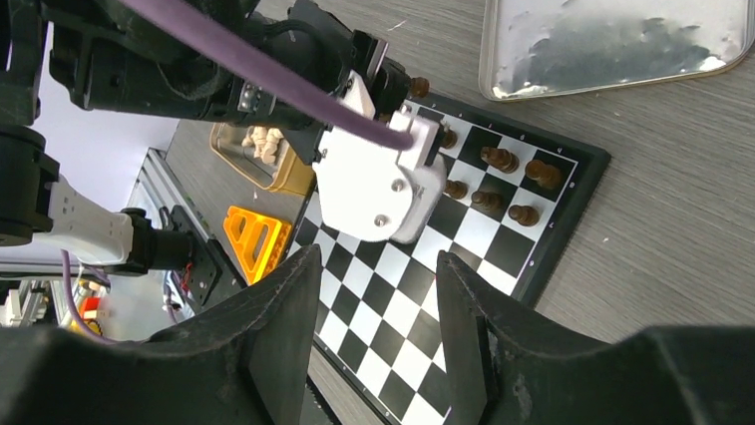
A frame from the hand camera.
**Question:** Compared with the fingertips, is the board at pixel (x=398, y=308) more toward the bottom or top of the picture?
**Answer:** bottom

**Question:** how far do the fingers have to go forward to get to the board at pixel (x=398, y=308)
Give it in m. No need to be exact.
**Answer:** 0.10

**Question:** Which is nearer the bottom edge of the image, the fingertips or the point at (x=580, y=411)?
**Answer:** the point at (x=580, y=411)

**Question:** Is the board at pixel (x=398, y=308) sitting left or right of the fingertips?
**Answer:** right

